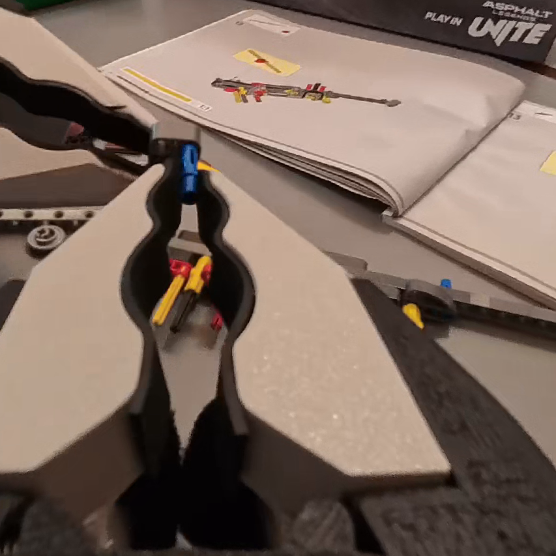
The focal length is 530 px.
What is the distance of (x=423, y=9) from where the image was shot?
0.464 metres

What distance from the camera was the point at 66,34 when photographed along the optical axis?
0.426 m

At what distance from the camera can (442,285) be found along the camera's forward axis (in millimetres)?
266

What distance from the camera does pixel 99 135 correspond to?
0.505ft

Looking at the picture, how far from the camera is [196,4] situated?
49.7cm

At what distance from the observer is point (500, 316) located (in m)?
0.256

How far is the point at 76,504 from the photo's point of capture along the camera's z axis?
0.218ft
